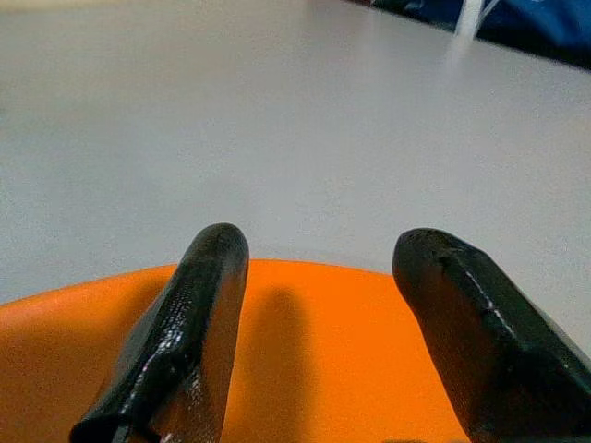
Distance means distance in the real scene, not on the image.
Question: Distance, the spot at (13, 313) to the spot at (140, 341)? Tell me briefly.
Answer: I get 95 millimetres.

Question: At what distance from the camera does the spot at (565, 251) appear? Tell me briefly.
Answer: It's roughly 195 millimetres from the lens.

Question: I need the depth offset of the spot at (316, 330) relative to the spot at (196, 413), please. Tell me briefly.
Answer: Around 69 millimetres deeper.

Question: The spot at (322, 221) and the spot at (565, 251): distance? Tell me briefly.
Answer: Around 129 millimetres.

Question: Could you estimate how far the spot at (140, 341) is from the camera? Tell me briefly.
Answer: About 62 millimetres.

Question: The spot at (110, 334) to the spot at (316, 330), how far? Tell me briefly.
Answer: Roughly 71 millimetres.

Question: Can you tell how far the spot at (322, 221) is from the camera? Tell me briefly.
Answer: Looks like 193 millimetres.

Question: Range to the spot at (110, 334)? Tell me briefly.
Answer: Approximately 127 millimetres.

